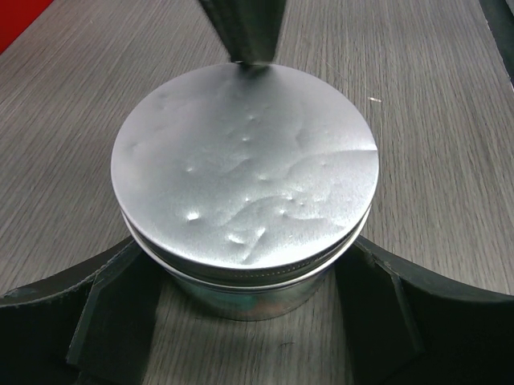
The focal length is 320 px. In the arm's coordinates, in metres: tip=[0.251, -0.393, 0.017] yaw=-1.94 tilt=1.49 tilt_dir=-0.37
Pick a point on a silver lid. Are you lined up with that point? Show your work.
Silver lid: pixel (245, 168)
Spot straight below the gripper: (250, 232)
Offset right in the image ≈ 0.002 m
Offset up in the image ≈ -0.013 m (as if seen from straight overhead; perspective puts the point's pixel above the landing spot)
Image right, in the arm's axes = (cos(yaw), sin(yaw)) = (cos(-1.94), sin(-1.94)) = (-0.361, -0.933)
Image up, in the arm's axes = (-sin(yaw), cos(yaw)) = (0.933, -0.361)
Move = offset right * image right + offset up * image up = 0.002 * (-0.361, -0.933) + (-0.013) * (0.933, -0.361) = (-0.013, 0.003) m
Goal = tip + move = (0.251, -0.393) + (-0.013, 0.003) = (0.238, -0.390) m
Distance to move = sqrt((-0.013)^2 + 0.003^2) = 0.013 m
Lined up (within 0.02 m)? 0.013 < 0.02, so yes
